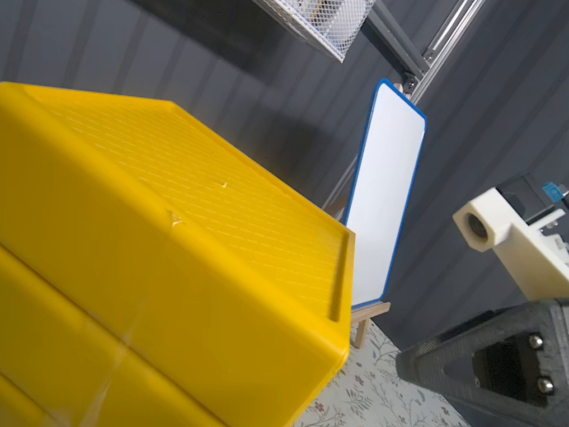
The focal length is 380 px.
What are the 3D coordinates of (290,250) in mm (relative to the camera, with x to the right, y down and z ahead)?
(3, 22, 228)

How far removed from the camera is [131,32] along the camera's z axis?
0.45 m

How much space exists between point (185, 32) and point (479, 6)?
0.61 meters

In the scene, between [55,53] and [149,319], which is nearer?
[149,319]

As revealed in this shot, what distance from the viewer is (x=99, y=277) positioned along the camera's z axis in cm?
17.6

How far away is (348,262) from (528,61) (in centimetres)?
69.3

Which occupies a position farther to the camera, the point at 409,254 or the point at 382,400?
the point at 409,254

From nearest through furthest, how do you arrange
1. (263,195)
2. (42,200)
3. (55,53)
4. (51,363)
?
(42,200)
(51,363)
(263,195)
(55,53)

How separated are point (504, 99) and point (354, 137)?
28.5cm

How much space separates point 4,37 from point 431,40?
758 mm

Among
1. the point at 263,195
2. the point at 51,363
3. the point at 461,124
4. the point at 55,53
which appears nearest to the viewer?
the point at 51,363

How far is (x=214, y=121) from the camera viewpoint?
60.5 cm

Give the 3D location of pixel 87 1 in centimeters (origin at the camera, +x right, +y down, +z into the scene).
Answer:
(-21.6, -21.5, 40.7)

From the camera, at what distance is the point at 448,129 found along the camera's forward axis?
0.82m

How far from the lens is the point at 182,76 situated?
526 millimetres

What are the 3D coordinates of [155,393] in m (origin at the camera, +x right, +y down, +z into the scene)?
(-0.066, 0.086, 0.182)

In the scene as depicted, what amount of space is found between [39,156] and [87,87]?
33.6cm

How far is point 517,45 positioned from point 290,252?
757mm

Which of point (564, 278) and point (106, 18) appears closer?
point (564, 278)

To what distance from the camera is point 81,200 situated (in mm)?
169

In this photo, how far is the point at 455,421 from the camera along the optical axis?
661 millimetres

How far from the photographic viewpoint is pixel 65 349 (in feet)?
0.62

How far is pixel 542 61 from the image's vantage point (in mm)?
736
